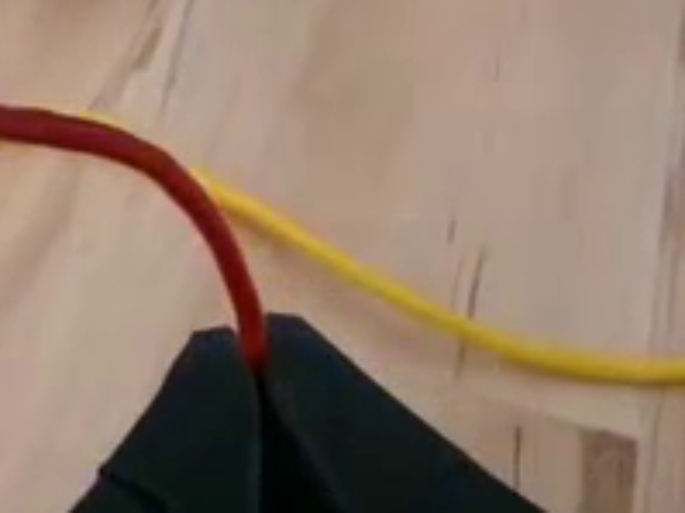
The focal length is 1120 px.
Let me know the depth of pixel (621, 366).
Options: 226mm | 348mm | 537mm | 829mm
226mm
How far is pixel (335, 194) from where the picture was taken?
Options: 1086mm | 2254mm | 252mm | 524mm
252mm
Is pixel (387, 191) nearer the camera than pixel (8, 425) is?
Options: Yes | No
No
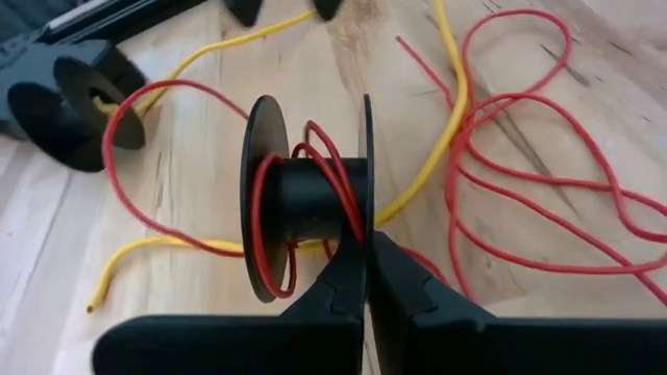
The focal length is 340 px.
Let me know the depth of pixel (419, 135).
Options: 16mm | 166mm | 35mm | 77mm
166mm
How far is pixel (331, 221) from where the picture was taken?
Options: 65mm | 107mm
107mm
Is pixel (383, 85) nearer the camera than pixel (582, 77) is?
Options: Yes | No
No
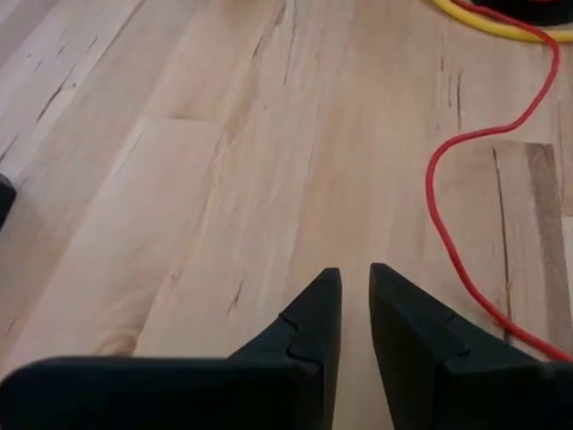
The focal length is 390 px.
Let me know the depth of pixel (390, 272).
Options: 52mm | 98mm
98mm
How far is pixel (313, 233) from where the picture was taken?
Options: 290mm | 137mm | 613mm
137mm
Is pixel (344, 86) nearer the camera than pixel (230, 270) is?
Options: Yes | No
No
